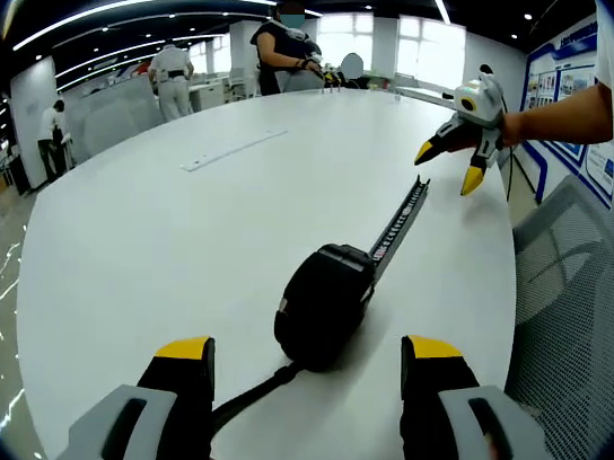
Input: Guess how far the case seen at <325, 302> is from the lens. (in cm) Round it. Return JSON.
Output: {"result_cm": 13}
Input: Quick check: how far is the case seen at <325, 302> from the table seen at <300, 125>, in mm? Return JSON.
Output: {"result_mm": 657}
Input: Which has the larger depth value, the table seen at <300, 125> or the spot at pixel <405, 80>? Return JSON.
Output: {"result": "spot at pixel <405, 80>"}
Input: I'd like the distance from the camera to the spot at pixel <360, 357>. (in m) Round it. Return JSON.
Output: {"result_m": 0.17}
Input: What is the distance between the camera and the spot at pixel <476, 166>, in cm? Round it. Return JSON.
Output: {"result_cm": 29}
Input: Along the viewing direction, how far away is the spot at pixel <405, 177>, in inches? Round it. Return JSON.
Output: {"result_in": 17}
